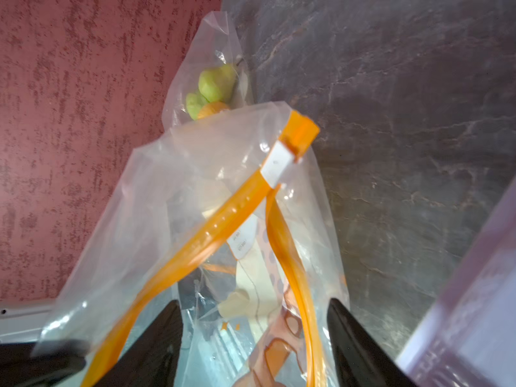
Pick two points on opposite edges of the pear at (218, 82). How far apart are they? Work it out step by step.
True span ≈ 7.3 cm
Opposite edges: (198, 83), (235, 82)
Span in pixels = √((235 - 198)² + (83 - 82)²) = 37 px
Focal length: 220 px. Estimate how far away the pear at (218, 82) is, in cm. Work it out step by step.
Distance from the camera = focal length · true span / span in pixels = 220 · 7.3 / 37 = 43.4 cm
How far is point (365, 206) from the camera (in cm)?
21.6
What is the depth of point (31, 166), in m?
0.52
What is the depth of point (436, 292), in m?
0.17
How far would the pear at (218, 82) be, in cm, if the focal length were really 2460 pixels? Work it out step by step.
Distance from the camera = focal length · true span / span in pixels = 2460 · 7.3 / 37 = 485.4 cm
